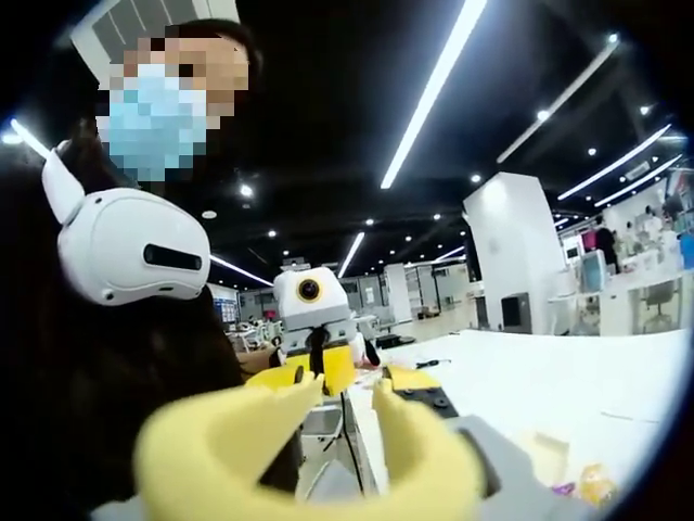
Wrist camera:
<question>Could you estimate how far the spot at (474,123) is from the camera, in m?</question>
<answer>1.91</answer>
<question>Distance from camera: which is greater, the spot at (518,292) or the spot at (467,212)?</question>
<answer>spot at (467,212)</answer>
<question>How far does the spot at (433,203) lie from the point of view of this shot, in m?</question>
<answer>3.58</answer>
<question>Along the camera's viewing axis, how much farther is the spot at (423,135) than the spot at (521,338), in m?</question>
<answer>1.11</answer>
<question>Distance of the spot at (493,417) from the lens, in m?</question>
<answer>0.46</answer>
